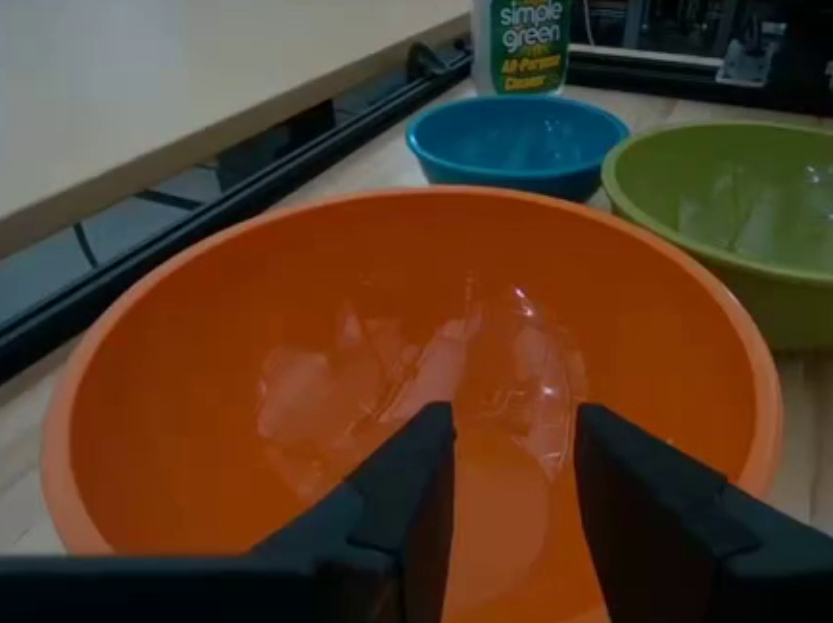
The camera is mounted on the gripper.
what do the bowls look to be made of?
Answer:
Shiny plastic, by the look of it
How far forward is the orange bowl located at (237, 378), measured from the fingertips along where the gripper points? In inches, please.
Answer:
To be level with the orange bowl located at (237, 378), the gripper must still advance 6 inches.
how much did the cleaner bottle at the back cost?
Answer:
Can't tell its price from the photo.
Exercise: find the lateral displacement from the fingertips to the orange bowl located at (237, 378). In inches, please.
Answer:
Measured left/right from the fingertips, the orange bowl located at (237, 378) sits 4 inches left.
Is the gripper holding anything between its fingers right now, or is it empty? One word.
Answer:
Empty
